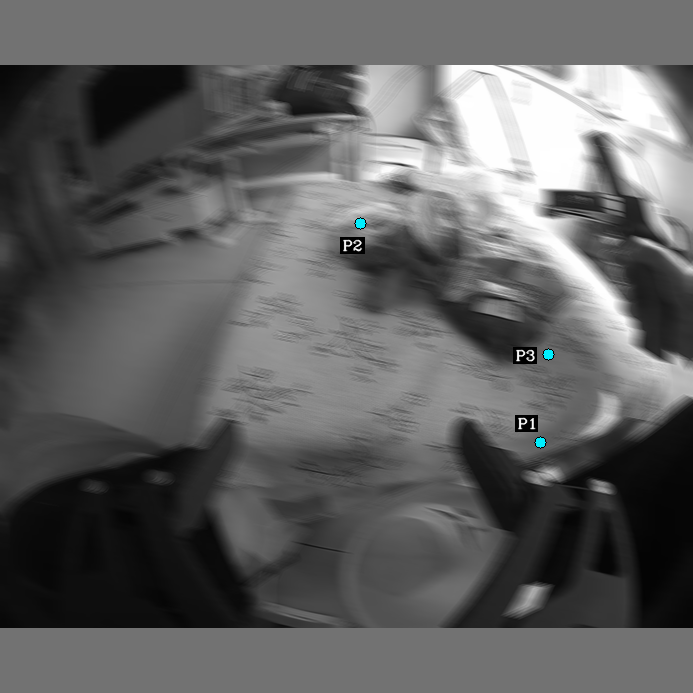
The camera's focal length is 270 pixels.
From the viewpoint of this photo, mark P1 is 14.7 cm away.
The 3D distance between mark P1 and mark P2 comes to 27.3 cm.
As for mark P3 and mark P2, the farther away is mark P2.
